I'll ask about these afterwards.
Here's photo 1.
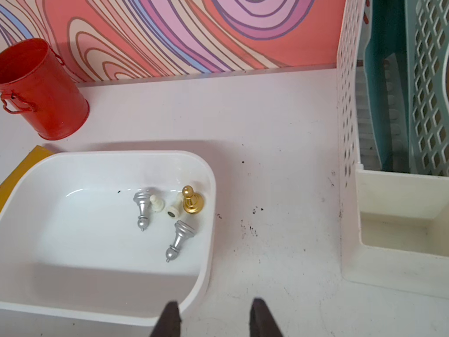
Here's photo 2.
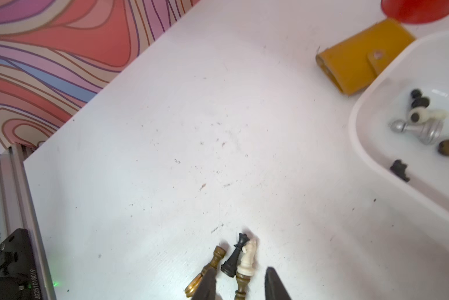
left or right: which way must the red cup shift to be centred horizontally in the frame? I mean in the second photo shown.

left

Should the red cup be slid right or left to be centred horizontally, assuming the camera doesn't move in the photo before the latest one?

right

